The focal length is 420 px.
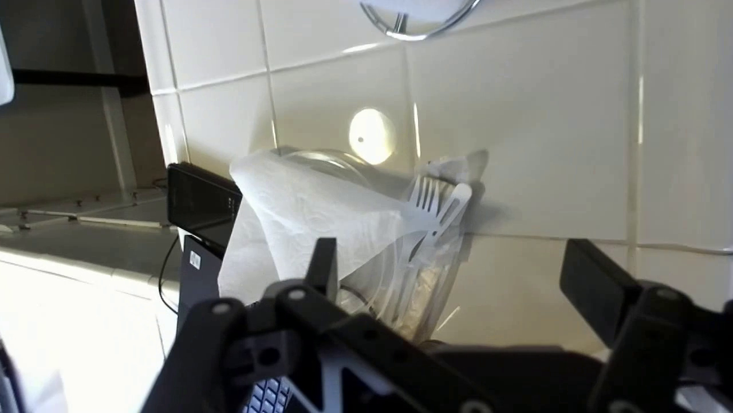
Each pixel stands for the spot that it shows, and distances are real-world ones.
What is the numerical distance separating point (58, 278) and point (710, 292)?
1088 mm

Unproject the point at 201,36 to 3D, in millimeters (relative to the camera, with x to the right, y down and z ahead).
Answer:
(-189, -194, 473)

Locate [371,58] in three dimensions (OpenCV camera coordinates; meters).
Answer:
(0.002, -0.128, 0.357)

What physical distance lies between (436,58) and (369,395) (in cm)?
29.0

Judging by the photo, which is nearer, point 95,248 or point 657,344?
point 657,344

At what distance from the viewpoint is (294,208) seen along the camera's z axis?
0.367 meters

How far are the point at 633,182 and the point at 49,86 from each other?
216.0 cm

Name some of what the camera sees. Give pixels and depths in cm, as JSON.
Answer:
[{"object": "white fork", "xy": [420, 216], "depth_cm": 31.7}, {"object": "tiled counter", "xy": [533, 131], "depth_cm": 29.5}, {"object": "folded paper towel", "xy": [315, 213], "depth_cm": 35.0}]

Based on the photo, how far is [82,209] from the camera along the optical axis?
144.4 cm

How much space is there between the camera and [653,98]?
0.830ft

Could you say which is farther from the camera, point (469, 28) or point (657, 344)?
point (469, 28)

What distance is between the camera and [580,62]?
10.65 inches

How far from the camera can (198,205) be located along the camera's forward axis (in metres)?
0.512

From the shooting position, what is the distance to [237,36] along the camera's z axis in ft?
1.452

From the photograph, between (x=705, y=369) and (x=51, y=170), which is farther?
(x=51, y=170)

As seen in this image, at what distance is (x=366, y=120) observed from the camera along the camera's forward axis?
0.372 m

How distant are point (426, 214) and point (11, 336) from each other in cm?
144.3

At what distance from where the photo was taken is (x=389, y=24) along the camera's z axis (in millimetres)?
341
